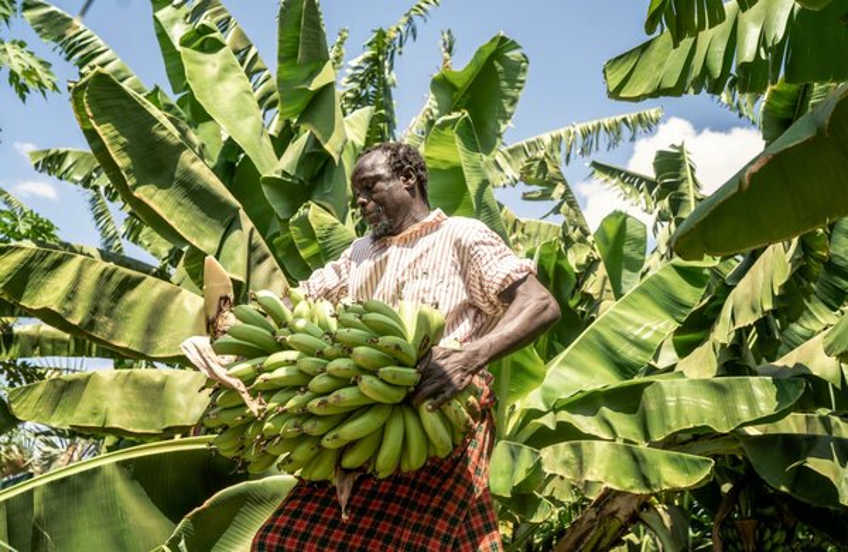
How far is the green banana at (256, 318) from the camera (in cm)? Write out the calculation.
Opposite edges: (231, 311), (274, 325)
Actual size ≈ 11.8 cm
Size in the image = sqrt((274 - 231)^2 + (325 - 311)^2) = 45 px
Focal length ≈ 950 px
Depth = focal length * actual size / size in the image = 950 * 11.8 / 45 = 249.1 cm
